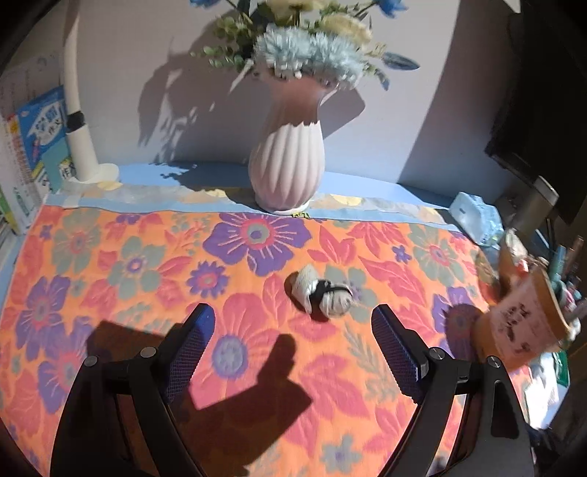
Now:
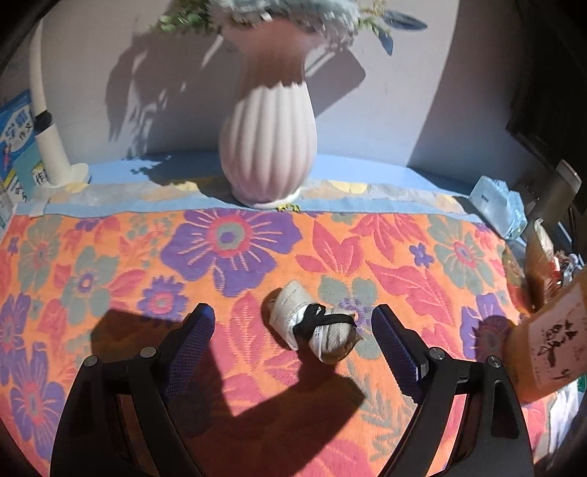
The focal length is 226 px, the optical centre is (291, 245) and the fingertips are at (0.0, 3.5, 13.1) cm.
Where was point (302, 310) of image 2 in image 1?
[315, 283]
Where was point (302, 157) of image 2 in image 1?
[314, 177]
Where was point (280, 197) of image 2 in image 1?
[295, 206]
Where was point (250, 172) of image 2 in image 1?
[275, 187]
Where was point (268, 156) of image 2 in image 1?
[290, 176]
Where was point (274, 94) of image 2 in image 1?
[297, 130]
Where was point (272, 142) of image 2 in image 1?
[293, 166]
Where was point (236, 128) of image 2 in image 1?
[267, 154]
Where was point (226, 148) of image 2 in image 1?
[257, 168]
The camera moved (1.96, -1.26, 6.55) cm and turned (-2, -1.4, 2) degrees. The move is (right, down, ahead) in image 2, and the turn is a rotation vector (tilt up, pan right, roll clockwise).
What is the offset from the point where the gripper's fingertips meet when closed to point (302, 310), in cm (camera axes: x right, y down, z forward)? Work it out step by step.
Same point in image 1: (315, 283)
Lens distortion: small
Without the rotation = (315, 283) rotated by (2, 1.4, -2) degrees = (322, 274)
Shift in y = 274 - 310 = -36 px
Pixels from centre = 274 - 245 = 29 px
Depth = (focal length × move down - pixels from centre × move ahead) / shift = (226 × (-1.26) - 29 × 6.55) / (-36) = (-284.76 - 189.95) / (-36) = -474.71 / (-36) = 13.2 cm
Right of the camera = (x - centre x) × depth / focal length = (302 - 291) × 13.2 / 226 = 0.6 cm
Down from the camera = (y - centre y) × depth / focal length = (310 - 245) × 13.2 / 226 = 3.8 cm
Offset = (right, down, depth) - fingertips = (0.6, 3.8, 13.2) - (0.0, 3.5, 13.1) = (0.6, 0.3, 0.1) cm
Would closing now pinch that exact spot? yes
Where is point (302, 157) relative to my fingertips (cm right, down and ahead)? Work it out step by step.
Same point in image 1: (314, 177)
Lens distortion: small
Without the rotation = (314, 177) rotated by (2, 1.4, -2) degrees = (317, 167)
Shift in x = 317 - 302 = 15 px
Pixels from centre = 317 - 291 = 26 px
Depth = (focal length × move right - pixels from centre × move ahead) / shift = (226 × 1.96 - 26 × 6.55) / 15 = (442.96 - 170.3) / 15 = 272.66 / 15 = 18.2 cm
Right of the camera ≈ 0.9 cm
Down from the camera ≈ -7.5 cm
Offset = (right, down, depth) - fingertips = (0.9, -7.5, 18.2) - (0.0, 3.5, 13.1) = (0.9, -11.0, 5.1) cm
Would closing now pinch that exact spot? no
